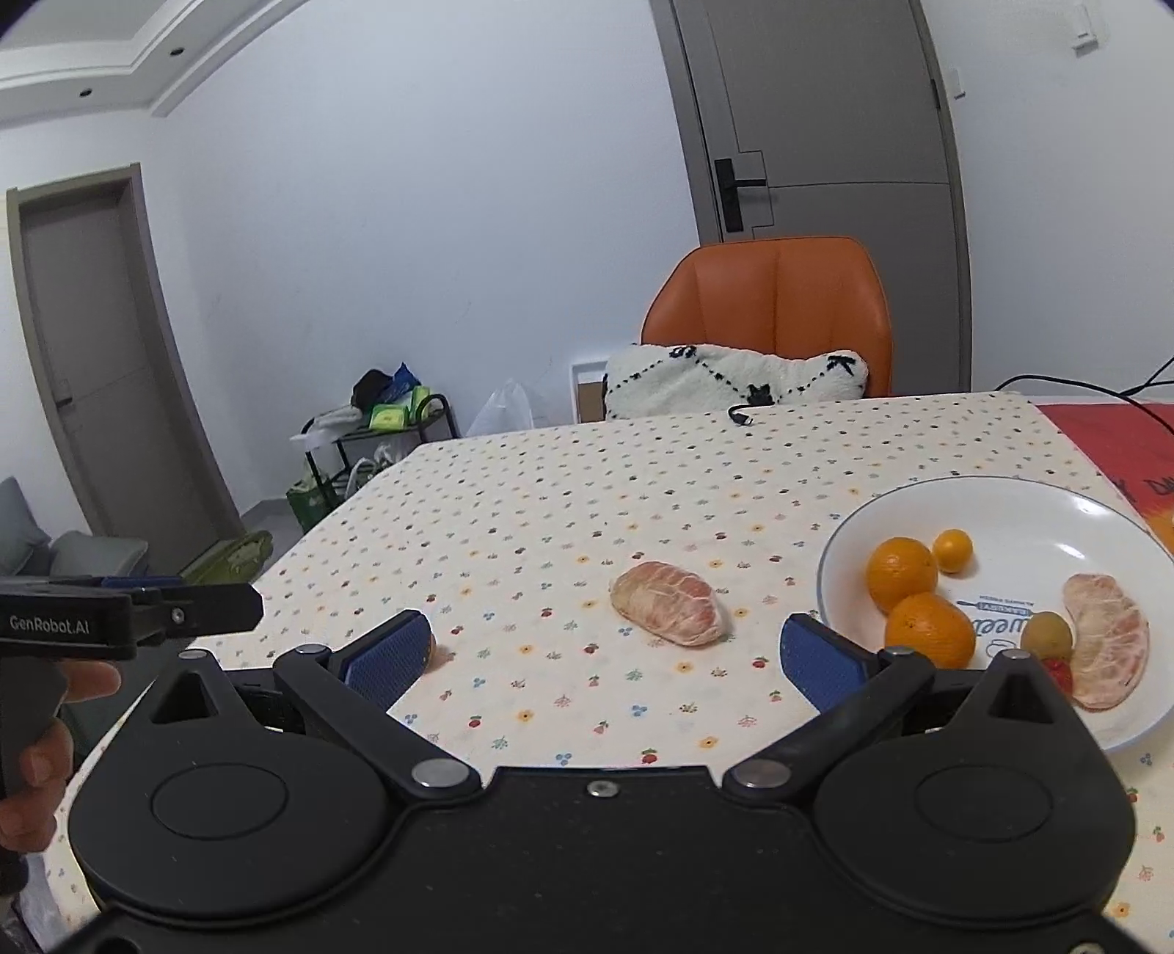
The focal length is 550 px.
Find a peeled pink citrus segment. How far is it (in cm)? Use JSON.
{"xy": [666, 601], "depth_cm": 28.5}
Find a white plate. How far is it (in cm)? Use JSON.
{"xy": [1037, 534], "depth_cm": 24.6}
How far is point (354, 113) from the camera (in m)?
1.56
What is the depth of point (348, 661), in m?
0.09
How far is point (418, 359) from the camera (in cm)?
197.9
